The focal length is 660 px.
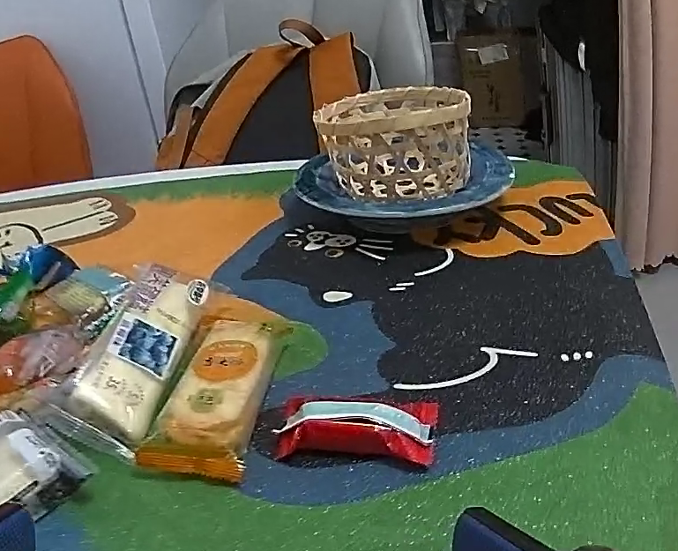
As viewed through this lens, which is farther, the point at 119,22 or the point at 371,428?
the point at 119,22

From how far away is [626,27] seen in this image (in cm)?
142.5

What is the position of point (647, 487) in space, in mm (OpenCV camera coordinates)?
(129, 82, 239)

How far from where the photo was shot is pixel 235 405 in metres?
0.28

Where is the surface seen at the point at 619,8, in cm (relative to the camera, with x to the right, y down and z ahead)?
(70.7, -66.6, 143.2)

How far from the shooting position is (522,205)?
0.48 metres

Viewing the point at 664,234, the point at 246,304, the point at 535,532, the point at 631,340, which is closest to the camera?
the point at 535,532

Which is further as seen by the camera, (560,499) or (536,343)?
(536,343)

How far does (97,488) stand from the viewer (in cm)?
27.0

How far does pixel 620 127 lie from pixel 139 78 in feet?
3.83

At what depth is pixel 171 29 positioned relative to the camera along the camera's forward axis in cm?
124.3

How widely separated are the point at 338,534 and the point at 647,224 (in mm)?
1634

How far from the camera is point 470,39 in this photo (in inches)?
108.43

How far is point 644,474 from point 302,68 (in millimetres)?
773

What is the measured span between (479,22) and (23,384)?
2.96 meters

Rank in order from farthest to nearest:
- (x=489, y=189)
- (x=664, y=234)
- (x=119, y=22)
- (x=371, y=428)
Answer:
1. (x=664, y=234)
2. (x=119, y=22)
3. (x=489, y=189)
4. (x=371, y=428)

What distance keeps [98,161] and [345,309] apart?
1071mm

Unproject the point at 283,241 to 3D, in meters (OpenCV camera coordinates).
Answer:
(-0.039, -0.024, 0.468)

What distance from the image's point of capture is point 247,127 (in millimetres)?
885

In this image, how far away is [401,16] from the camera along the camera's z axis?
2.872 ft

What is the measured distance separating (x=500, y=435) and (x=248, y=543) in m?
0.12

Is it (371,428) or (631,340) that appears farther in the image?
(631,340)

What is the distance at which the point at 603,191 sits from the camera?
1.79 meters
